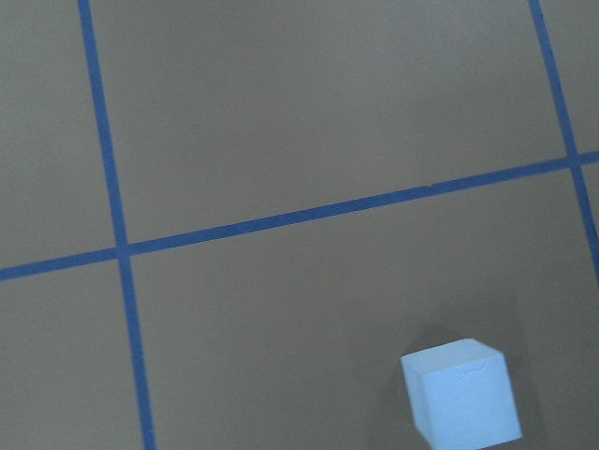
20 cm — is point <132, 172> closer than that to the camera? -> no
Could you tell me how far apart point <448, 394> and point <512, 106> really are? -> approx. 25.8 cm
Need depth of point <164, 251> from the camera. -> approx. 37.4 cm
